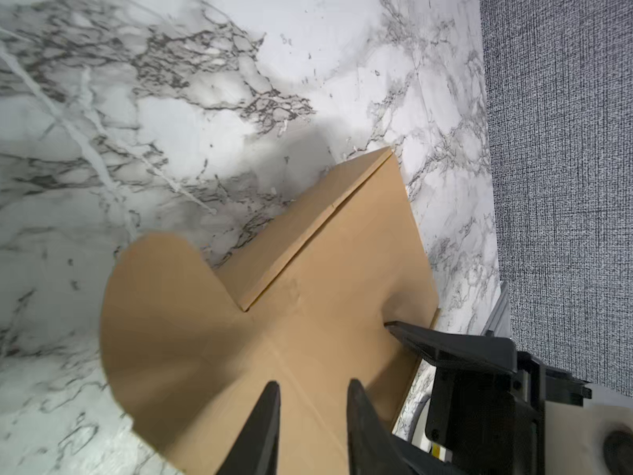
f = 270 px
(1) Need the closer of pixel (115, 256) and pixel (325, 351) to the camera.
A) pixel (325, 351)
B) pixel (115, 256)
Solution: B
(2) Depth estimate for pixel (16, 194), please.
A) 9.8 cm
B) 6.3 cm
C) 24.1 cm
D) 15.4 cm
Solution: A
(3) Which is farther away in this picture, pixel (220, 310) or pixel (257, 56)?
A) pixel (220, 310)
B) pixel (257, 56)
Solution: B
(4) From where this photo was taken, how far away is pixel (317, 123)?
A) 21.5 cm
B) 11.4 cm
C) 40.8 cm
Solution: A
(5) Depth reading at pixel (530, 219)?
A) 105.2 cm
B) 64.6 cm
Solution: B
